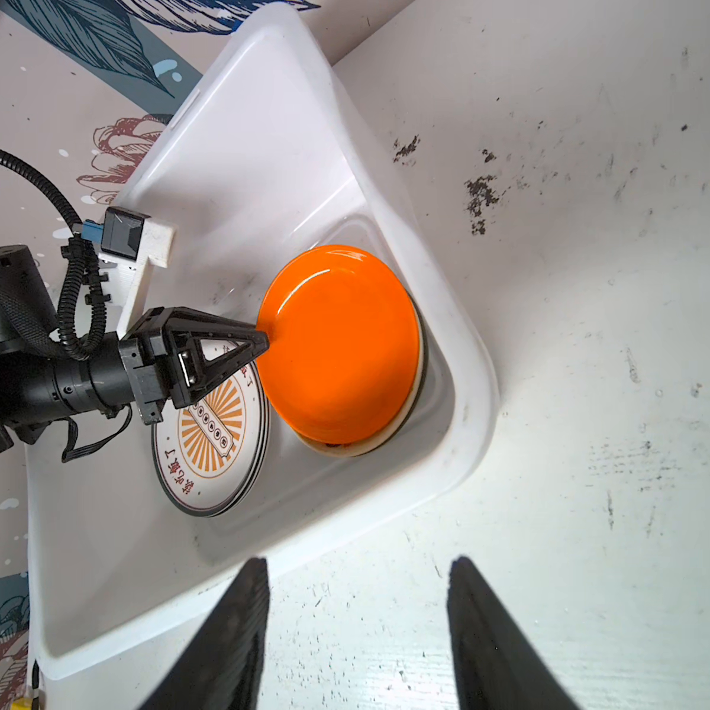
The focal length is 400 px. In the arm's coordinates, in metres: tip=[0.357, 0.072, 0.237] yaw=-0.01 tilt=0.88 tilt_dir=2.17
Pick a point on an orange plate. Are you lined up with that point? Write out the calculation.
Orange plate: pixel (339, 344)
Spot straight below the gripper: (538, 488)
Gap right in the image ≈ -0.141 m
Gap up in the image ≈ 0.107 m
Image right, in the arm's axes = (cos(yaw), sin(yaw)) = (cos(-0.01), sin(-0.01)) = (1.000, -0.010)
Image up, in the arm's axes = (-sin(yaw), cos(yaw)) = (0.010, 1.000)
Move = gap right × image right + gap up × image up = -0.141 × (1.000, -0.010) + 0.107 × (0.010, 1.000) = (-0.140, 0.108) m
Goal = tip + move = (0.357, 0.072) + (-0.140, 0.108) = (0.217, 0.180) m
Distance to move = √((-0.140)² + 0.108²) = 0.177 m
Lined up (within 0.02 m)? 0.177 ≥ 0.02, so no
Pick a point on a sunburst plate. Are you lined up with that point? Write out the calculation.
Sunburst plate: pixel (212, 431)
Spot straight below the gripper: (538, 488)
Gap right in the image ≈ -0.315 m
Gap up in the image ≈ 0.041 m
Image right, in the arm's axes = (cos(yaw), sin(yaw)) = (cos(-0.01), sin(-0.01)) = (1.000, -0.010)
Image up, in the arm's axes = (-sin(yaw), cos(yaw)) = (0.010, 1.000)
Move = gap right × image right + gap up × image up = -0.315 × (1.000, -0.010) + 0.041 × (0.010, 1.000) = (-0.315, 0.044) m
Goal = tip + move = (0.357, 0.072) + (-0.315, 0.044) = (0.042, 0.116) m
Distance to move = √((-0.315)² + 0.044²) = 0.318 m
Lined up (within 0.02 m)? 0.318 ≥ 0.02, so no
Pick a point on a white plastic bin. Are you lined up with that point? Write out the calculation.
White plastic bin: pixel (283, 154)
Spot straight below the gripper: (538, 488)
Gap right in the image ≈ -0.166 m
Gap up in the image ≈ 0.258 m
Image right, in the arm's axes = (cos(yaw), sin(yaw)) = (cos(-0.01), sin(-0.01)) = (1.000, -0.010)
Image up, in the arm's axes = (-sin(yaw), cos(yaw)) = (0.010, 1.000)
Move = gap right × image right + gap up × image up = -0.166 × (1.000, -0.010) + 0.258 × (0.010, 1.000) = (-0.163, 0.260) m
Goal = tip + move = (0.357, 0.072) + (-0.163, 0.260) = (0.194, 0.332) m
Distance to move = √((-0.163)² + 0.260²) = 0.307 m
Lined up (within 0.02 m)? 0.307 ≥ 0.02, so no
